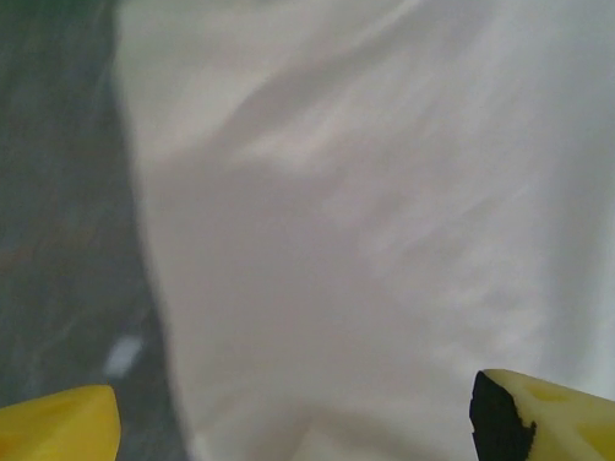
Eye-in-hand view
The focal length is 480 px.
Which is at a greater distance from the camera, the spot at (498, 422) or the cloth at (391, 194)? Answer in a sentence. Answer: It would be the cloth at (391, 194).
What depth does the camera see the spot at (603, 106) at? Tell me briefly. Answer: 7.1 inches or so.
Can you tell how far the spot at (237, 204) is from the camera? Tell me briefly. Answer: About 7.0 inches.
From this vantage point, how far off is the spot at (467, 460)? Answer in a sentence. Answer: The camera is 7.6 inches from the spot at (467, 460).
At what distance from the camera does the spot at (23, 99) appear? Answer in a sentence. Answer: The camera is 6.7 inches from the spot at (23, 99).
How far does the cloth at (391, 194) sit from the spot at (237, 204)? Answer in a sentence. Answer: I'd say 2.3 inches.
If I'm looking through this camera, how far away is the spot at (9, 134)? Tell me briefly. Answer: Depth: 6.7 inches.
